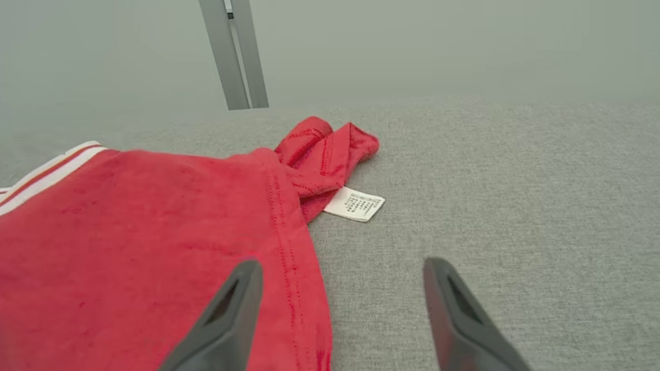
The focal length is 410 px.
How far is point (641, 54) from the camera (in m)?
0.629
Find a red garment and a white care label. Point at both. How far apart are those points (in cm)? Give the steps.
Red garment: at (16, 294), depth ≈ 16.9 cm
White care label: at (354, 205), depth ≈ 25.6 cm
Difference across the image ≈ 15.6 cm
Depth difference = 25.6 - 16.9 = 8.7 cm
Distance = √(difference across the image² + depth difference²) = √(15.6² + 8.7²) = 17.9 cm
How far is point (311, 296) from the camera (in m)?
0.188
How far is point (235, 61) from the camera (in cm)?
68.5
